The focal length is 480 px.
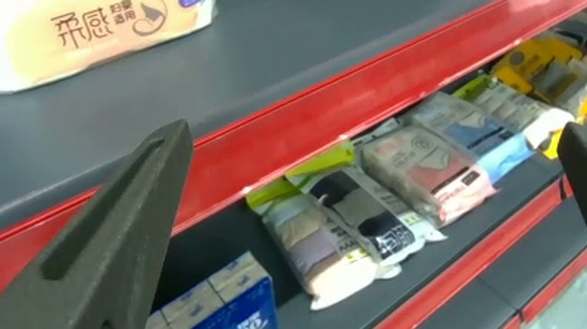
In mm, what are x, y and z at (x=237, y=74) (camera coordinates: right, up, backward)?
(-32, 52, -284)

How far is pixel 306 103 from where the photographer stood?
27.8 centimetres

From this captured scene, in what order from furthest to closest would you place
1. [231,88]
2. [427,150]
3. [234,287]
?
[427,150], [234,287], [231,88]

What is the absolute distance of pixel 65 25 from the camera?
0.281 m

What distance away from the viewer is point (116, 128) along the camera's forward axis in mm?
259

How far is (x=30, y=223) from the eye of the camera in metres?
0.235

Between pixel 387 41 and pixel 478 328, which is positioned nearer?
pixel 387 41

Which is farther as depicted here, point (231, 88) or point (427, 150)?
point (427, 150)

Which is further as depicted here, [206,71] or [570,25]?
[570,25]

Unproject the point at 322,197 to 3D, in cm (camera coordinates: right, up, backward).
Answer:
(4.4, -4.9, -70.4)

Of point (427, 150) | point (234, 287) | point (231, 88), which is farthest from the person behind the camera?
point (427, 150)

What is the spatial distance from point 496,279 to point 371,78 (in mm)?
925

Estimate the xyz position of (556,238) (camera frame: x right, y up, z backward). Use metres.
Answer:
(0.637, -0.182, -1.119)

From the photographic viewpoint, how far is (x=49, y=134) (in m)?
0.262

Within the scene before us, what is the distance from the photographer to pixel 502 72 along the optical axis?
3.056ft

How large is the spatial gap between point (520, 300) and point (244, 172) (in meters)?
0.972

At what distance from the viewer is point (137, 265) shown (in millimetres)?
102

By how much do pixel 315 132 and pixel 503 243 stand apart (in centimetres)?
55.2

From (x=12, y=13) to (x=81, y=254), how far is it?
22.6 centimetres

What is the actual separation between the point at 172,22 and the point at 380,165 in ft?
1.703

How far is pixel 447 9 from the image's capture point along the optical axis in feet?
1.065

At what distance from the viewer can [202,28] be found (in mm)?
329

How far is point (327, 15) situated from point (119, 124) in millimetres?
155
